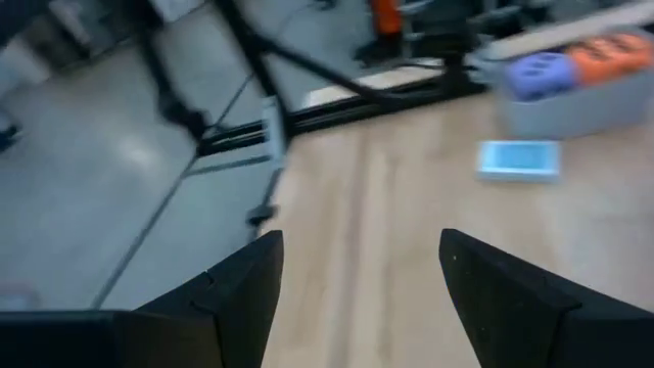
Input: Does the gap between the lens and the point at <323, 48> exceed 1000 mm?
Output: yes
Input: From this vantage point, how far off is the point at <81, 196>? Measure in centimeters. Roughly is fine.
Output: Close to 297 cm.
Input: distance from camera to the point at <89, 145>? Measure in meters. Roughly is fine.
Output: It's 3.74 m away.
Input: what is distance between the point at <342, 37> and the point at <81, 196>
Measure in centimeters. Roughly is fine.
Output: ~294 cm
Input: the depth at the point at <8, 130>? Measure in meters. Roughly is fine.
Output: Estimated at 4.38 m.
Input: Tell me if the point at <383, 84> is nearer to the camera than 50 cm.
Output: no
